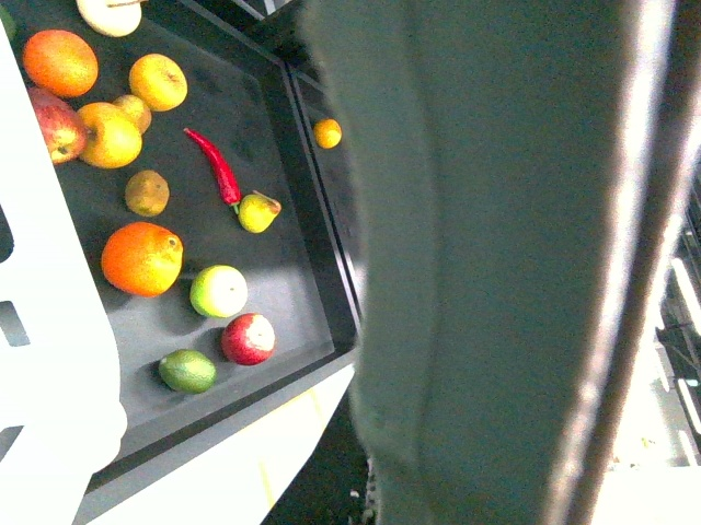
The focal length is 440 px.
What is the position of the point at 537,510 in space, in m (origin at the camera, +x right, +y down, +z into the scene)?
(0.038, 0.049, 0.087)

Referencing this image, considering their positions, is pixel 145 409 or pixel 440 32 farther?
pixel 145 409

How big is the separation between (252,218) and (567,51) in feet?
2.49

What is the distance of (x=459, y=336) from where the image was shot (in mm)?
85

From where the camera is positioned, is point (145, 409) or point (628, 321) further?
point (145, 409)

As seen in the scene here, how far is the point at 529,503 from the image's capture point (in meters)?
0.09

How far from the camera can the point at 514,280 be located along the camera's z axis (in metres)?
0.08

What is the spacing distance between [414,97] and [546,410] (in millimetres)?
64

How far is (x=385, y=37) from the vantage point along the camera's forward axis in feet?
0.26

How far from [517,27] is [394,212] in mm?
37

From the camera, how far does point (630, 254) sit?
3.03 inches

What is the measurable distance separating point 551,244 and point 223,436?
1.945 ft

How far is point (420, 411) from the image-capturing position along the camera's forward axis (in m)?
0.09

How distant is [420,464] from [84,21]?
79.4 centimetres

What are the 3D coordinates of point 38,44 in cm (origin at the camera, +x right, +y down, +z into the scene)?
(-36.9, -26.5, 51.4)

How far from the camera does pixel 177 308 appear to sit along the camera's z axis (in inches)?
25.13

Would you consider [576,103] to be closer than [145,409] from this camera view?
Yes

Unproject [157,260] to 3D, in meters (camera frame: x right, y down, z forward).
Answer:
(-0.236, -0.007, 0.532)

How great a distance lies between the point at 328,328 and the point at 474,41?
3.110ft

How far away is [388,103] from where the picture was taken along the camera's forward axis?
81mm

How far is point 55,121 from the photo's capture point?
0.48 m
